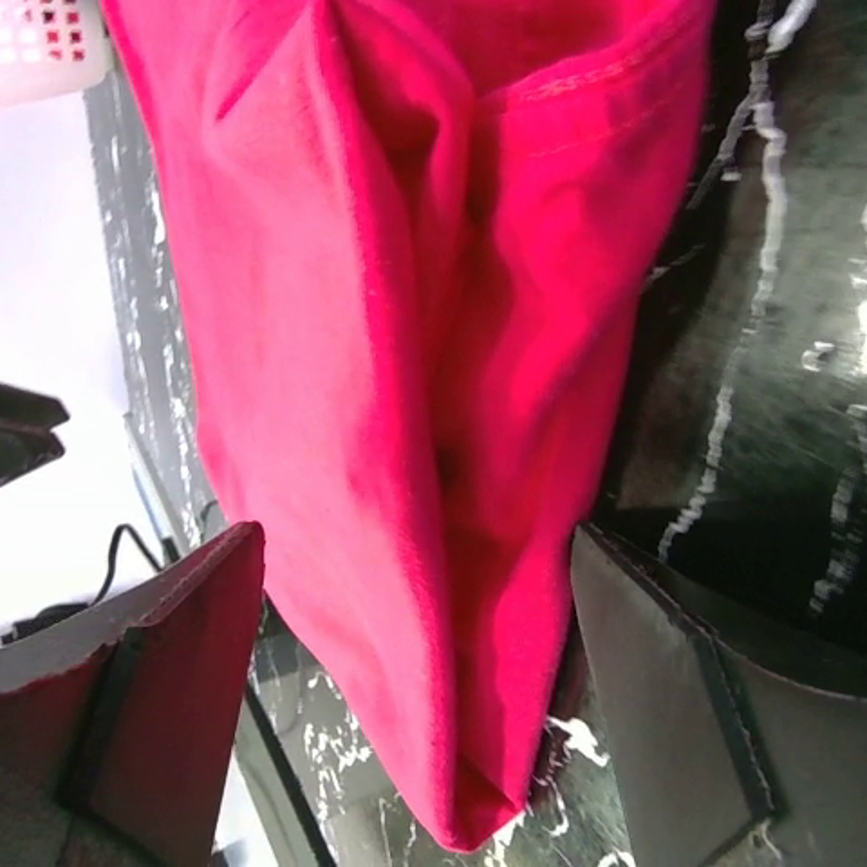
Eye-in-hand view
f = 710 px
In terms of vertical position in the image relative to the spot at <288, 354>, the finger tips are further down.
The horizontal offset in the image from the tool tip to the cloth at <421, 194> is 0.1 cm right.
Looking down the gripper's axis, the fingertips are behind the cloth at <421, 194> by 2.1 cm.
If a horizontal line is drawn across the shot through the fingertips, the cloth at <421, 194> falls above it.
